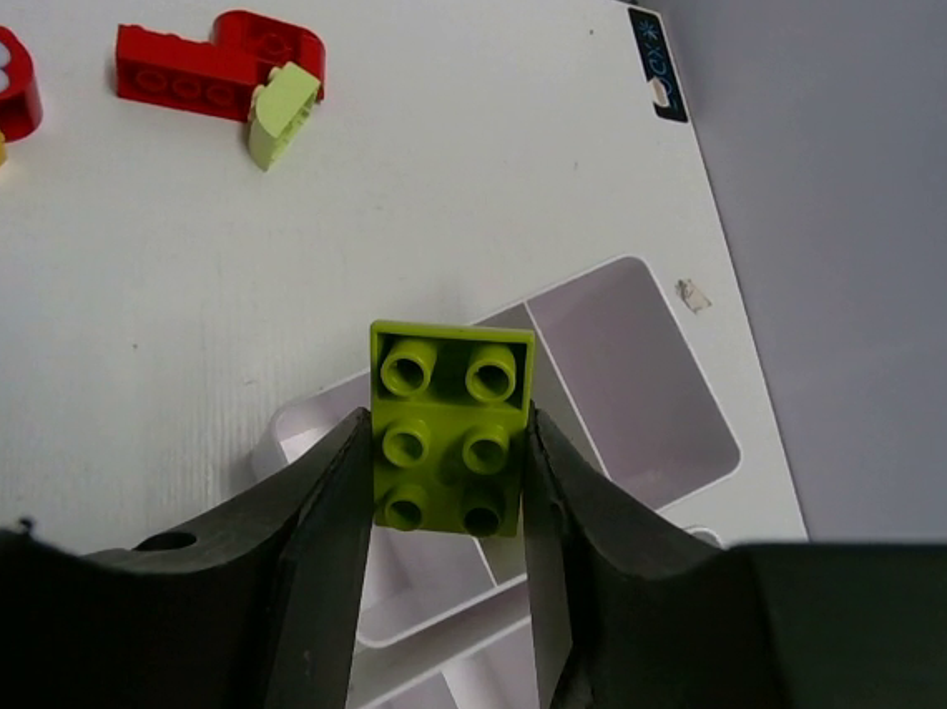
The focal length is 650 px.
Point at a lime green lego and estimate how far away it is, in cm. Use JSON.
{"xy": [449, 384], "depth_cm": 13.5}
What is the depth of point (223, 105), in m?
0.340
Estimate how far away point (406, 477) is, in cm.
13.6
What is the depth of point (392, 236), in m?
0.373
